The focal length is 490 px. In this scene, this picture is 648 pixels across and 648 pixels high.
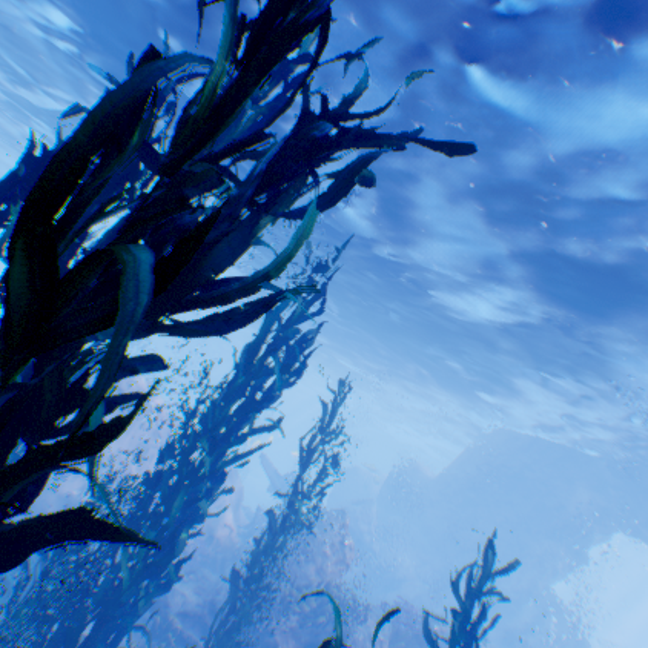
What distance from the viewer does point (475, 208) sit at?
11.5m

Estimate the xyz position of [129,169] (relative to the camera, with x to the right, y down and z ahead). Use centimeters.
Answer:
(-153, -125, 404)

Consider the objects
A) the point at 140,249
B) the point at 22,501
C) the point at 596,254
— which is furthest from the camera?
the point at 596,254

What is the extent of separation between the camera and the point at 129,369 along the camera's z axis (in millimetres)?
2599

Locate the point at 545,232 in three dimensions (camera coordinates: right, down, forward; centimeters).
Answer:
(524, -216, 1093)

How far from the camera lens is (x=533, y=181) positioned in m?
9.62

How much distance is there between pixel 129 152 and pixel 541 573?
31.0m

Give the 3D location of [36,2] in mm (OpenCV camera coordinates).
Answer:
(-7710, -8757, 13638)

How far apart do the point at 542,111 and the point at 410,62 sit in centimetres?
253

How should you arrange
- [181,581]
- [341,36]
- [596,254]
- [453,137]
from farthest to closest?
1. [181,581]
2. [596,254]
3. [453,137]
4. [341,36]

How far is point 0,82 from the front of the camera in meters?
20.9

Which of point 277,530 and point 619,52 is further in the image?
point 277,530

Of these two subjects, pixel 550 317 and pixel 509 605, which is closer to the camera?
pixel 550 317

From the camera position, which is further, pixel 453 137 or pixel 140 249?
pixel 453 137

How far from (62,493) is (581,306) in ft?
54.1

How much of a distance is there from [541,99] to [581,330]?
8.82m

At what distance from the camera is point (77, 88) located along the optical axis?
57.2 feet

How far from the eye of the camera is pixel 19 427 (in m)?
2.46

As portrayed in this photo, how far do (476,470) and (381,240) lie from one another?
2022 centimetres

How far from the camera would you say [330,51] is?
9370 millimetres

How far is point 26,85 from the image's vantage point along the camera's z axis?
19.7 m

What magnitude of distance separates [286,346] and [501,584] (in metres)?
24.9

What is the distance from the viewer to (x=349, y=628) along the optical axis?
13.6 metres
